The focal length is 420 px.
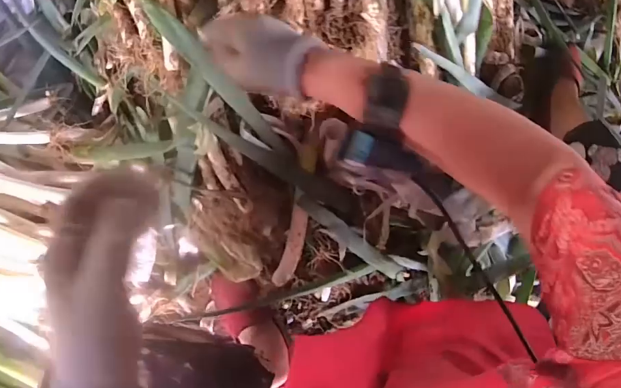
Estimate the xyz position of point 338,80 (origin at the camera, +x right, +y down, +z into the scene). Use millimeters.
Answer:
(26, -96, 354)

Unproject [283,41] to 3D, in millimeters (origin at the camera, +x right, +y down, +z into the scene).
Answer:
(-22, -143, 378)

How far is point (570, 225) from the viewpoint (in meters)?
0.25

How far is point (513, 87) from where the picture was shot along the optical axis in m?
0.69

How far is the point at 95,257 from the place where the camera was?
0.21 m

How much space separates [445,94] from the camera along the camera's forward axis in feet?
1.10

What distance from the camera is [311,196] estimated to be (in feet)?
2.12

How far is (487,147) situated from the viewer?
32.7 cm

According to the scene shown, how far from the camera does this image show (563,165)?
29.8cm

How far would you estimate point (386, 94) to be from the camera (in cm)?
34.6

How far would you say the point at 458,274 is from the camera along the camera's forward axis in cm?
68.5

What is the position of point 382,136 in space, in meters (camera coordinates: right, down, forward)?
(0.064, -0.048, 0.360)
